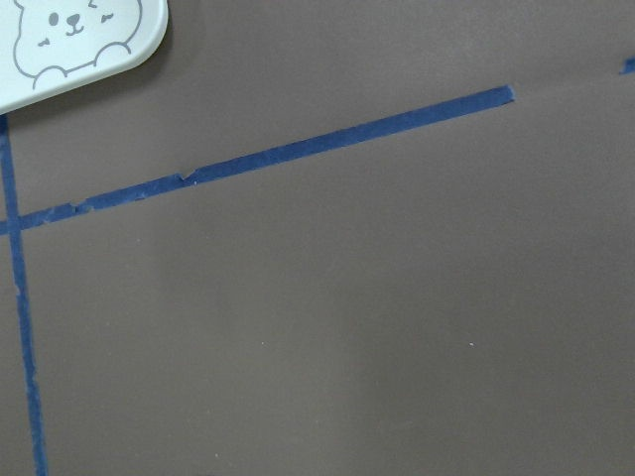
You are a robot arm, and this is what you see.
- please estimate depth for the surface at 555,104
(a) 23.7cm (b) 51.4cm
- (a) 23.7cm
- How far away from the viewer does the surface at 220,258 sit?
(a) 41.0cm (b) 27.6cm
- (b) 27.6cm
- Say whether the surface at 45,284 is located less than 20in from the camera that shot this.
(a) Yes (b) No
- (a) Yes
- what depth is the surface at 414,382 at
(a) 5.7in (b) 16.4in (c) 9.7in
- (c) 9.7in
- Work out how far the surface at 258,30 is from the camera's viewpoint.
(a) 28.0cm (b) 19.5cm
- (a) 28.0cm
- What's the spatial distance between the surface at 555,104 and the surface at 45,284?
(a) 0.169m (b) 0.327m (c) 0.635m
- (b) 0.327m
